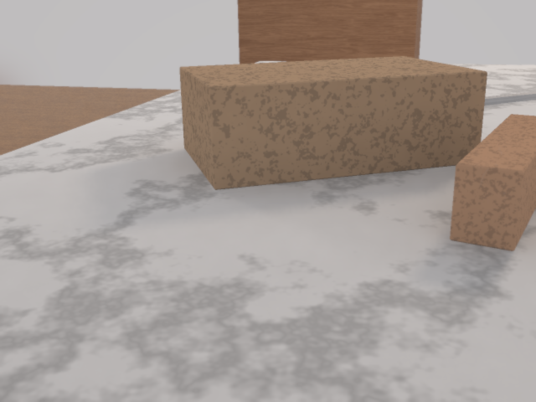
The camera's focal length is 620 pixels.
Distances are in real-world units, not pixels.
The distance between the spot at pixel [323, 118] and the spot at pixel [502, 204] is 13.3 cm.
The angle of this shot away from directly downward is 71 deg.
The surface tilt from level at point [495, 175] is 90 deg.
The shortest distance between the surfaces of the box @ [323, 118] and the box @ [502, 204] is 2.2 cm.
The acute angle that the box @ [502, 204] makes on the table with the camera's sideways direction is 60 deg.
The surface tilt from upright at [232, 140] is 0 deg.
